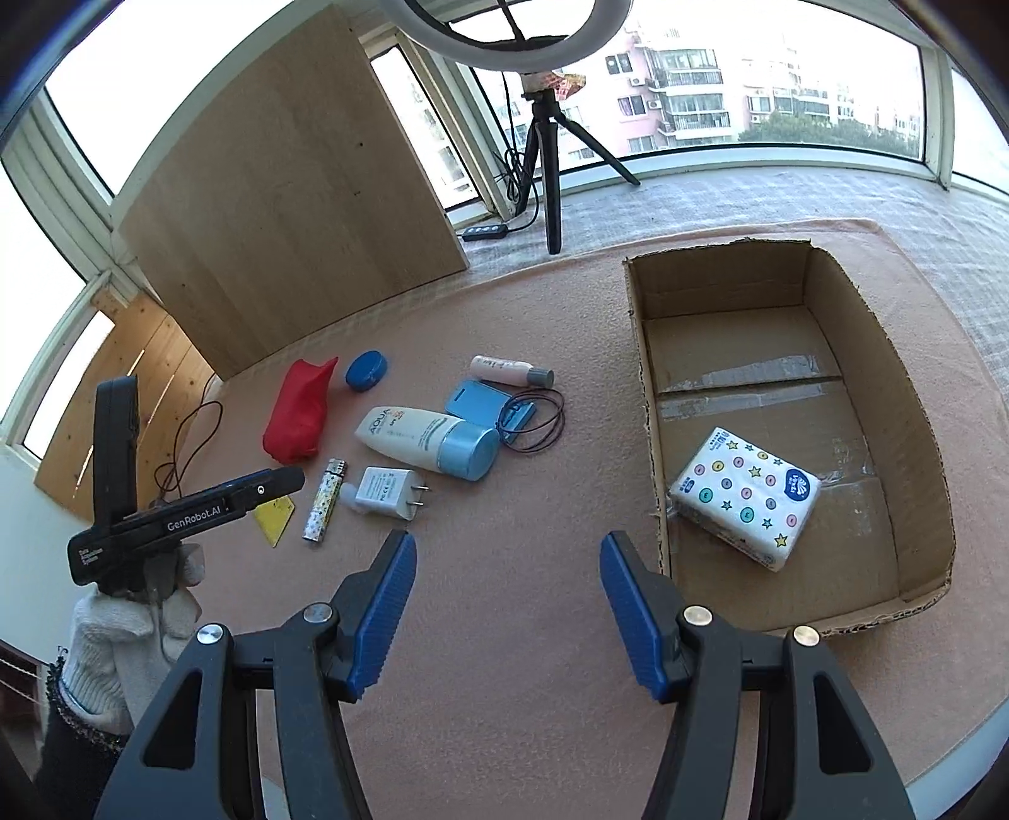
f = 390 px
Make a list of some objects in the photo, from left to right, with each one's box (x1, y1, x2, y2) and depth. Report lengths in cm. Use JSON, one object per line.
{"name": "yellow triangular object", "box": [253, 496, 295, 548], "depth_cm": 34.2}
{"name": "red pouch", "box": [262, 357, 338, 465], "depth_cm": 33.7}
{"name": "patterned lighter", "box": [303, 459, 346, 543], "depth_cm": 32.2}
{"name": "white power adapter", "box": [339, 467, 429, 521], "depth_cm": 27.2}
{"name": "blue round lid", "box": [345, 350, 387, 392], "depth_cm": 38.0}
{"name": "small white bottle", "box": [355, 407, 500, 481], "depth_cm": 26.7}
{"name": "blue rectangular case", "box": [445, 380, 535, 443], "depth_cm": 30.8}
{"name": "small white bottle", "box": [470, 355, 554, 389], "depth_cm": 29.4}
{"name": "black tripod", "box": [515, 88, 640, 254], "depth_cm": 32.3}
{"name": "white tissue pack", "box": [669, 428, 821, 572], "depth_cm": 16.0}

